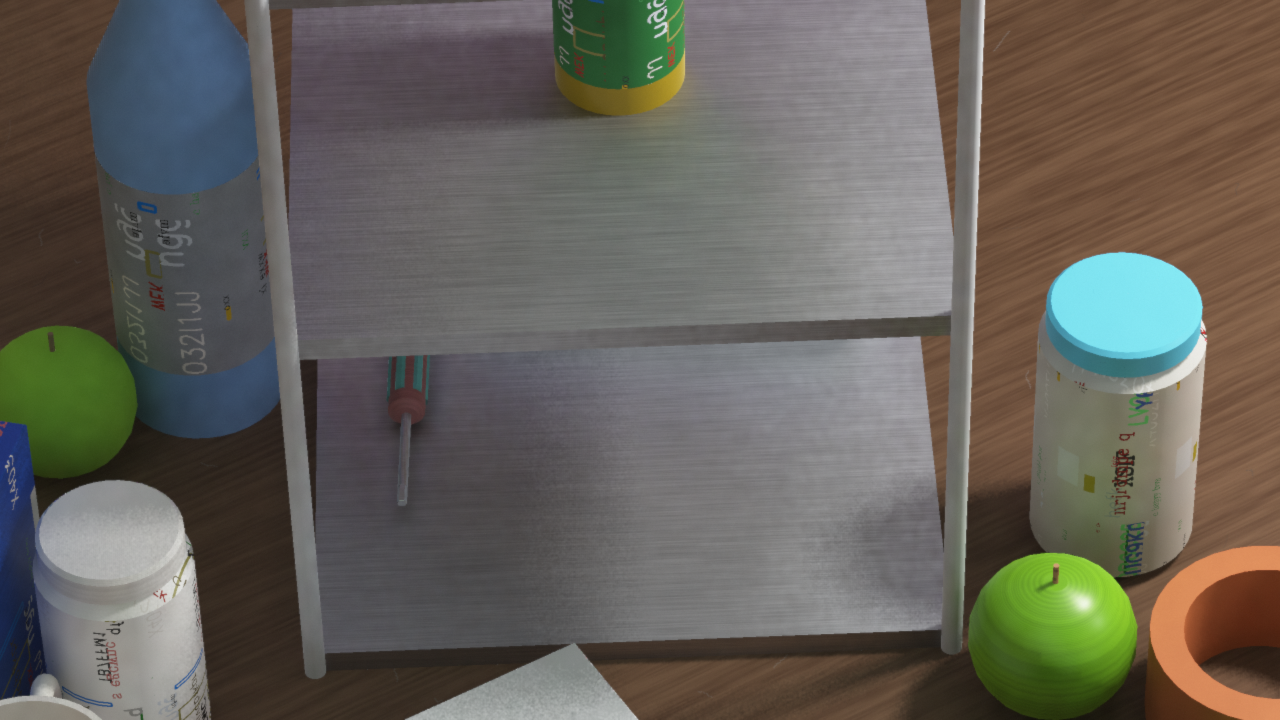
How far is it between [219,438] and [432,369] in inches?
4.06

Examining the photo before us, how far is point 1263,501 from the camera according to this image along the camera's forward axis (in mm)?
2377

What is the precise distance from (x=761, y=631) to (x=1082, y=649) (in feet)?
0.499

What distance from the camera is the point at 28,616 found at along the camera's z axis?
2252 mm

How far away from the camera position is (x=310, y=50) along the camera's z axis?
230.8cm

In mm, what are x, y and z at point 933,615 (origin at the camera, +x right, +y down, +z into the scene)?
(129, 112, 2314)

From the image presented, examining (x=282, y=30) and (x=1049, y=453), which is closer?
(x=1049, y=453)

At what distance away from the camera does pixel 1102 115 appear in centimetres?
257.1

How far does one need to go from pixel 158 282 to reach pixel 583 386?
20.7 centimetres

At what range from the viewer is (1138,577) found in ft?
7.692

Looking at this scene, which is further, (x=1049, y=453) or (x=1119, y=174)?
(x=1119, y=174)

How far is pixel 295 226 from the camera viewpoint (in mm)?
2225

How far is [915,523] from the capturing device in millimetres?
2356

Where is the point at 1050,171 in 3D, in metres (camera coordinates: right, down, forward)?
(0.198, -0.091, 2.542)

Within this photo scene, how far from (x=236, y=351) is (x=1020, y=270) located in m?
0.379

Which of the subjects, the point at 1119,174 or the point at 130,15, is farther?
the point at 1119,174

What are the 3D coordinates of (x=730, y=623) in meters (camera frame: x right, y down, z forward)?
(0.040, 0.116, 2.313)

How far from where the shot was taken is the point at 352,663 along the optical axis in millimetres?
2310

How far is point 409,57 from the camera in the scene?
2304 millimetres

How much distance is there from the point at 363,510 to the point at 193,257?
5.42 inches

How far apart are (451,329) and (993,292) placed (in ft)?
1.278
